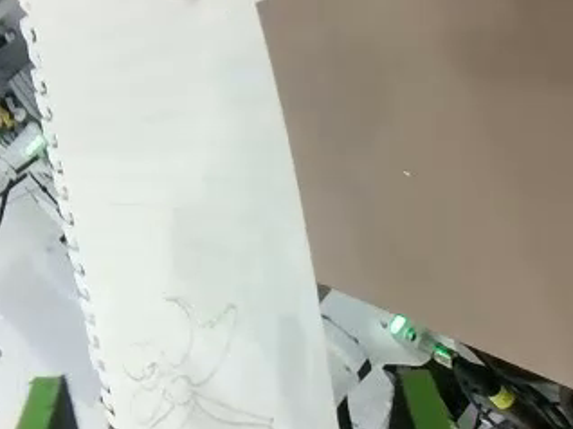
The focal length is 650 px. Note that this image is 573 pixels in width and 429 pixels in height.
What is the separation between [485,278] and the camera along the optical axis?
1.509ft

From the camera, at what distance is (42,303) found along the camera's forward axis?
2.626 metres

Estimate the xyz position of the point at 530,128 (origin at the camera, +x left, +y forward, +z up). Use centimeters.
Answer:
(-12.4, 31.6, 4.4)

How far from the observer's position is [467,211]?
41.5cm

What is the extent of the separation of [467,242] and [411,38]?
166 mm

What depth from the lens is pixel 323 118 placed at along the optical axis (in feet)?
1.519

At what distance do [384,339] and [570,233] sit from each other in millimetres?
510

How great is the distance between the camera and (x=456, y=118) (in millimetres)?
355

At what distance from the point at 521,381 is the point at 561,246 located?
519 millimetres

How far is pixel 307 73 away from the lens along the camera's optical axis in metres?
0.434

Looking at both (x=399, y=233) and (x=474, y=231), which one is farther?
(x=399, y=233)

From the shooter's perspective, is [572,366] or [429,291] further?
[429,291]

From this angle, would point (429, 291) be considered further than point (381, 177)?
Yes

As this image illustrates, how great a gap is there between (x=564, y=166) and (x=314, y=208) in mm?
306

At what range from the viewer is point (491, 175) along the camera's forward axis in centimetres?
37.1

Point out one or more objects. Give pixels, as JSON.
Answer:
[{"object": "paper", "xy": [190, 301]}]

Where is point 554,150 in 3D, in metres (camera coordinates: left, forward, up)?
(-0.136, 0.314, 0.033)

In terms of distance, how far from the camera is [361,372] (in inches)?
32.83
